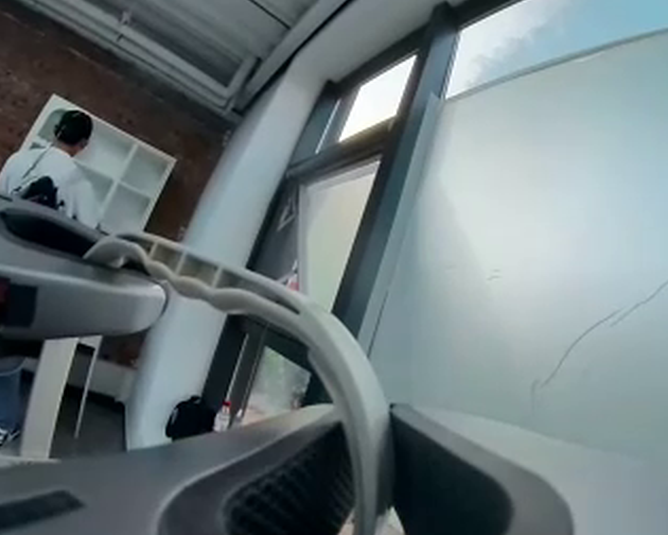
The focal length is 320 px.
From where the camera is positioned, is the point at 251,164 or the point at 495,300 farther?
the point at 251,164

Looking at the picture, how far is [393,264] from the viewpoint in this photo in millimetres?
923

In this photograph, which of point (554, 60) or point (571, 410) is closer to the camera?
point (571, 410)

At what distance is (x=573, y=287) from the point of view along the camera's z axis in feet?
1.63

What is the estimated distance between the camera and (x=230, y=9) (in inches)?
70.23

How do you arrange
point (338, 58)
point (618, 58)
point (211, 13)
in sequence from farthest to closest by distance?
point (211, 13) > point (338, 58) > point (618, 58)

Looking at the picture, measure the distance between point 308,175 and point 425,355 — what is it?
1126 millimetres

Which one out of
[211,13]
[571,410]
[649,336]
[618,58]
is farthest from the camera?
[211,13]

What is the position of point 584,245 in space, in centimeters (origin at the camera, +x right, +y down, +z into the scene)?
(47.5, -4.0, 50.0)

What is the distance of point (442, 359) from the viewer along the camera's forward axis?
0.68 metres

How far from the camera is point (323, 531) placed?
3.23 inches

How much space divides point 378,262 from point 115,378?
235.0cm

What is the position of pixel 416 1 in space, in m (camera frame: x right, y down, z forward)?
(0.333, -1.186, 1.131)

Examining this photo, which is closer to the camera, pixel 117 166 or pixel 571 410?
pixel 571 410

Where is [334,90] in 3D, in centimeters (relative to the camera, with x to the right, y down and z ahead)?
(-2.2, -111.1, 185.6)

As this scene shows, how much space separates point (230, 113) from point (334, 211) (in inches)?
71.47

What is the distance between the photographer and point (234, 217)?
5.345 feet

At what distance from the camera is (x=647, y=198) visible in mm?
414

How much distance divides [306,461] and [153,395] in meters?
1.71

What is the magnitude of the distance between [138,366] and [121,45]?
7.456 feet

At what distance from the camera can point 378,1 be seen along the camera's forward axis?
119.2 cm

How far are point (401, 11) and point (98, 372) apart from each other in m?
2.97

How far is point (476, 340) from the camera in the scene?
632 mm
